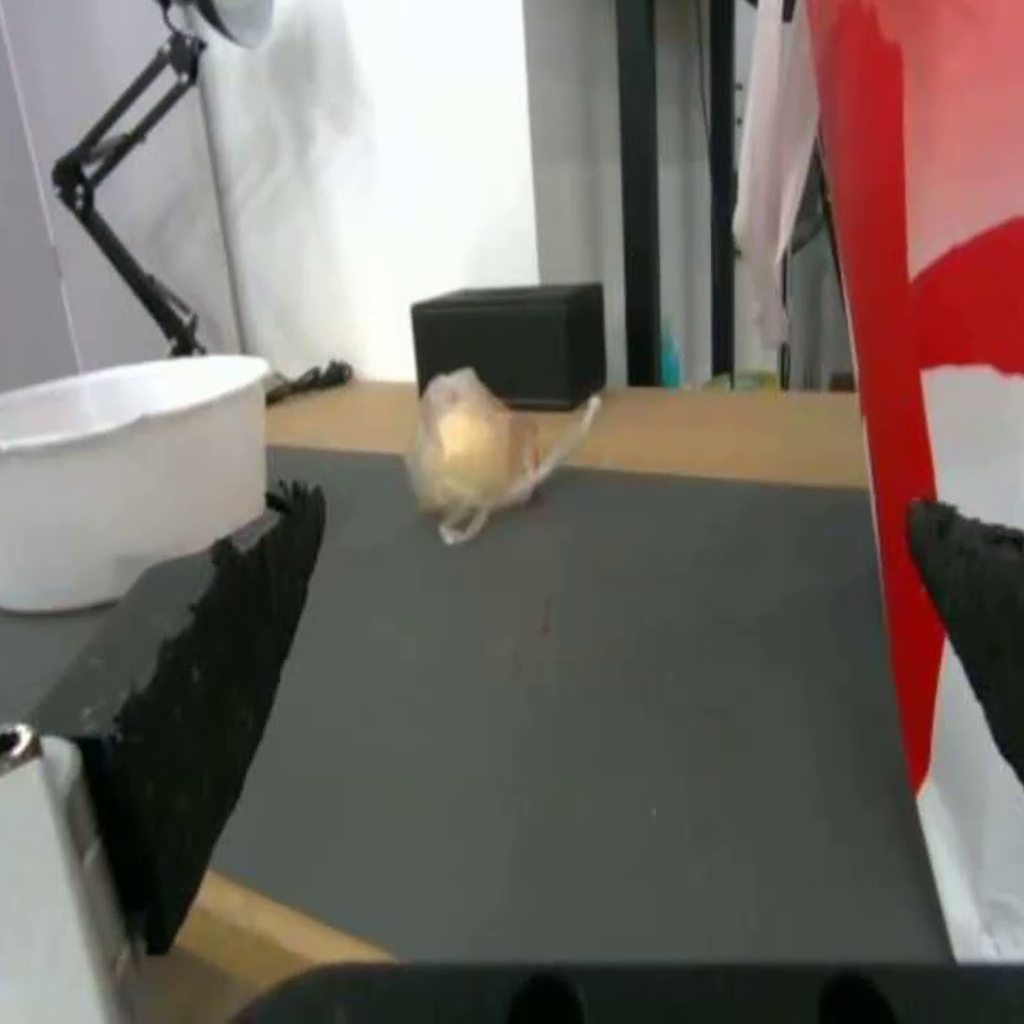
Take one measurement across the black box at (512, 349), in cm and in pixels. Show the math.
Real size ≈ 22.5 cm
Edges: (415, 354), (603, 345)
Size in the image = √((603 − 415)² + (354 − 345)²) = 188 px
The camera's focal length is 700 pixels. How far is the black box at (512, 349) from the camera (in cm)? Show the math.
Distance from the camera = focal length × real size ÷ size in the image = 700 × 22.5 ÷ 188 = 83.8 cm
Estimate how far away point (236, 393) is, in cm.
48.2
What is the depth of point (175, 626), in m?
0.088
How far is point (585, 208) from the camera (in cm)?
99.1
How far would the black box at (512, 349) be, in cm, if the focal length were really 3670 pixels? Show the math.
Distance from the camera = focal length × real size ÷ size in the image = 3670 × 22.5 ÷ 188 = 439.2 cm
